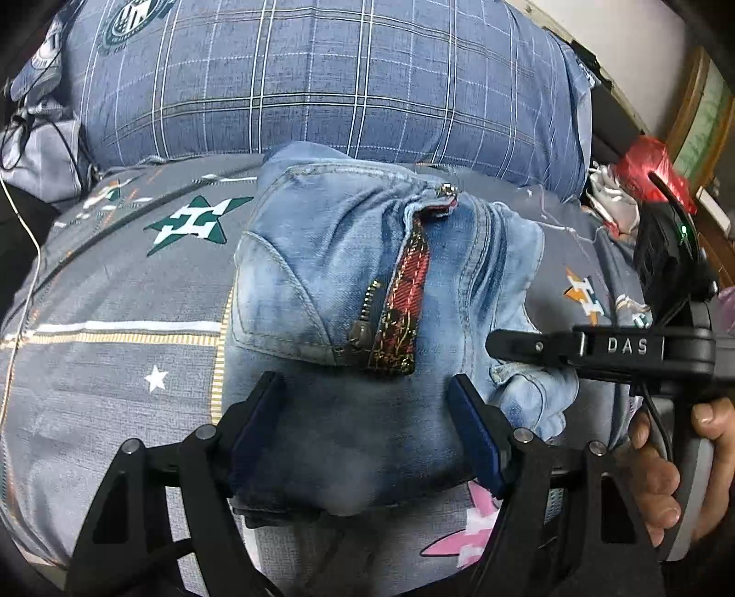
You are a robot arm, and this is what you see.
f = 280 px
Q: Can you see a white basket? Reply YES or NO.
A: NO.
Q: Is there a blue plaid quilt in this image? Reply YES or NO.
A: YES.
